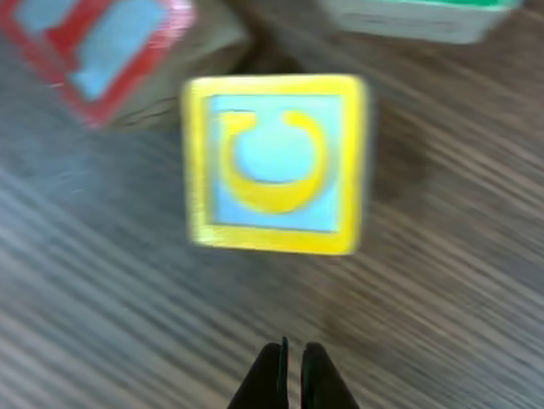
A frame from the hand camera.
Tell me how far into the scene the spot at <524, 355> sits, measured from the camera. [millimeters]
95

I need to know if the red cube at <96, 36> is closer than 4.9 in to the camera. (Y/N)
Y

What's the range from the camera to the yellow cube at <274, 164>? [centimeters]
7.4

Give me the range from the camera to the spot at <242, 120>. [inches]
2.9

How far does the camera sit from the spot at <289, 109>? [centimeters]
7.1

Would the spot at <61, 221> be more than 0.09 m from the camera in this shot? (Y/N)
Y

